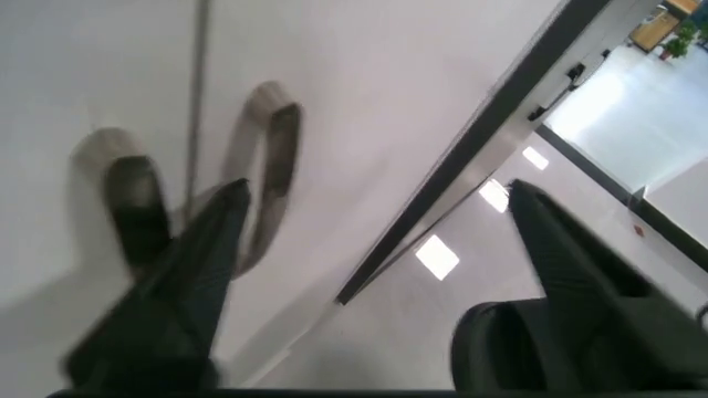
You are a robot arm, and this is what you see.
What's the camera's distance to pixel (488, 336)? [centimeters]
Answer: 25.4
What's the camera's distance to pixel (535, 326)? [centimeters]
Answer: 24.9
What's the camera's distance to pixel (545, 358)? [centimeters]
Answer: 24.0
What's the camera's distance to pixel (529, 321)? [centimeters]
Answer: 25.2
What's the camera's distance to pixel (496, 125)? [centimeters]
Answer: 50.4
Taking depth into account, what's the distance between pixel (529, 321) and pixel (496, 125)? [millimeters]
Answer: 326
